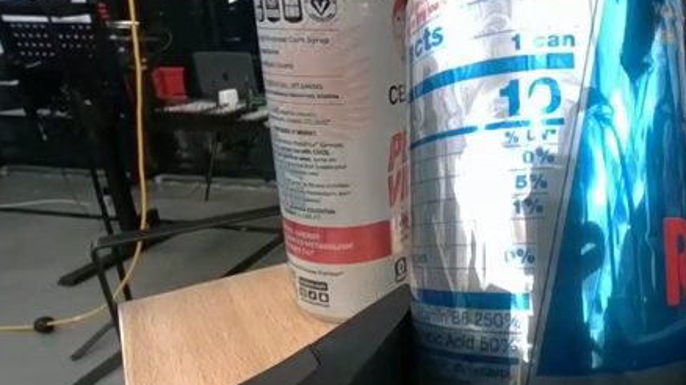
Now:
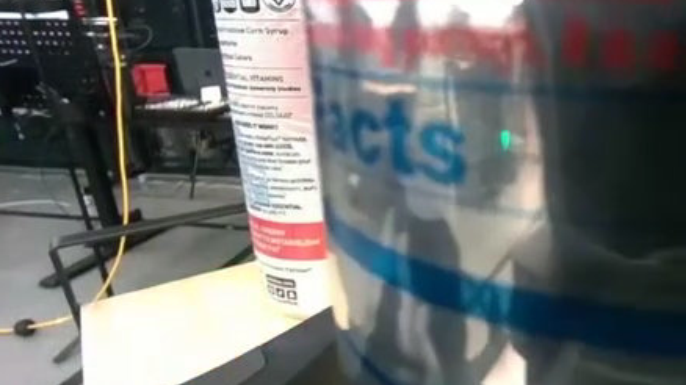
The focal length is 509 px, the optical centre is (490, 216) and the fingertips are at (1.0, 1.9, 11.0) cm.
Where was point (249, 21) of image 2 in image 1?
[292, 30]
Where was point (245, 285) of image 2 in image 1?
[274, 287]
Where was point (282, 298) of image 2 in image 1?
[314, 300]
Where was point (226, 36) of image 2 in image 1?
[268, 45]
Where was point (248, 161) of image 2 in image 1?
[285, 166]
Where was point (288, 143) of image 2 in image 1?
[326, 149]
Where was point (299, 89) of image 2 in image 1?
[337, 97]
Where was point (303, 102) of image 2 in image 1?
[340, 109]
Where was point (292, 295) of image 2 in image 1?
[324, 297]
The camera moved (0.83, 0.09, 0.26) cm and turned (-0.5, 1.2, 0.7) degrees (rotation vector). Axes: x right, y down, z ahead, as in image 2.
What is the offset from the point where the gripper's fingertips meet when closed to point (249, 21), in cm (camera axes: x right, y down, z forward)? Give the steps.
In image 1: (292, 30)
Lens distortion: small
Without the rotation = (292, 30) rotated by (0.5, -1.2, -0.7) degrees = (277, 26)
Parallax in x = 277 − 249 = 28 px
Pixels from centre = 277 − 490 = -213 px
Depth = (focal length × move right − pixels from centre × move ahead) / parallax = (509 × 0.83 − (-213) × 0.26) / 28 = (422.47 − (-55.38)) / 28 = 477.85 / 28 = 17.1 cm
Right of the camera = (x − centre x) × depth / focal length = (249 − 490) × 17.1 / 509 = -8.1 cm
Down from the camera = (y − centre y) × depth / focal length = (21 − 216) × 17.1 / 509 = -6.6 cm
From the fingertips = (right, down, depth) − fingertips = (-8.1, -6.6, 17.1) − (1.0, 1.9, 11.0) = (-9.1, -8.5, 6.1) cm
Would closing now pinch that exact spot? no
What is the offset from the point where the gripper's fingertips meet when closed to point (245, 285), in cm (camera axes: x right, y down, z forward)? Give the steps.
In image 1: (274, 287)
Lens distortion: small, but there's too little parallax to triangulate reliably
Estimated depth ≈ 24.4 cm
Right of the camera = (x − centre x) × depth / focal length = (245 − 490) × 24.4 / 509 = -11.7 cm
Down from the camera = (y − centre y) × depth / focal length = (285 − 216) × 24.4 / 509 = 3.3 cm
From the fingertips = (right, down, depth) − fingertips = (-11.7, 3.3, 24.4) − (1.0, 1.9, 11.0) = (-12.7, 1.4, 13.4) cm
Would closing now pinch that exact spot? no
